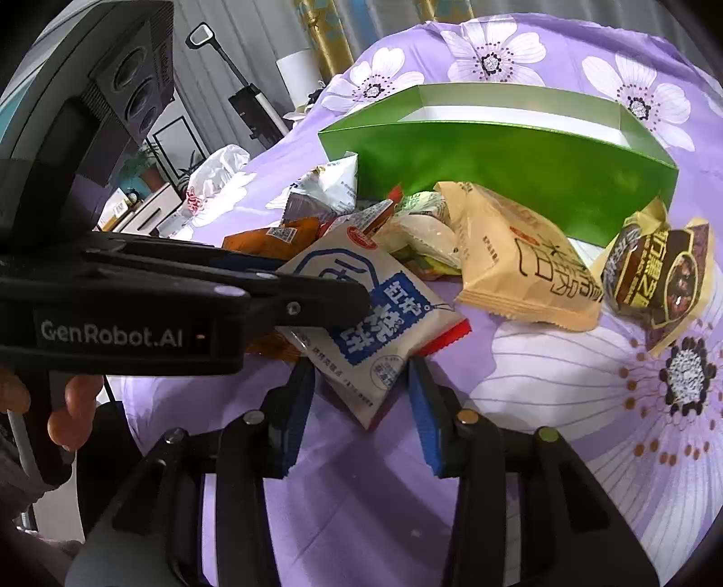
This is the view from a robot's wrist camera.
How far away from the viewer does the packet near (x=370, y=316) sit in centimeters? Round it.
Answer: roughly 12 centimeters
distance camera the surface at (x=422, y=403)
(Unit: centimeters) Round it.
Answer: roughly 9 centimeters
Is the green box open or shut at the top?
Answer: The green box is open at the top.
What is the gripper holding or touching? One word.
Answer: Packet
Report the depth value at the surface at (x=241, y=240). (Unit: centimeters) Round it.
Answer: roughly 16 centimeters
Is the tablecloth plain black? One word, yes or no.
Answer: No
